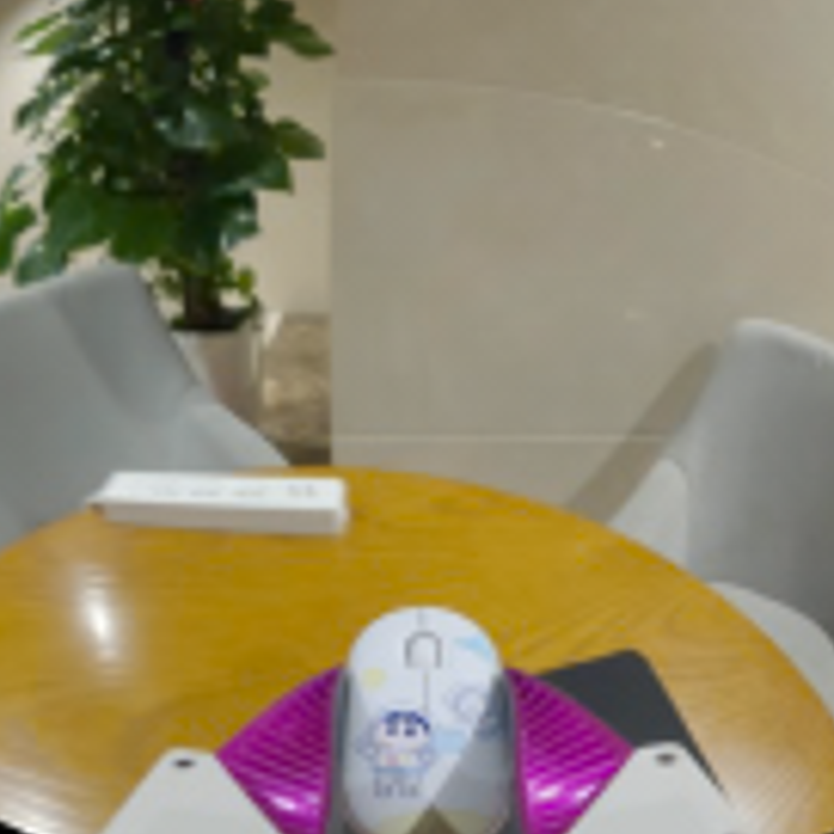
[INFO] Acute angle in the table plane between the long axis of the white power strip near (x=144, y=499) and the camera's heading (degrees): 88
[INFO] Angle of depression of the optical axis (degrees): 28
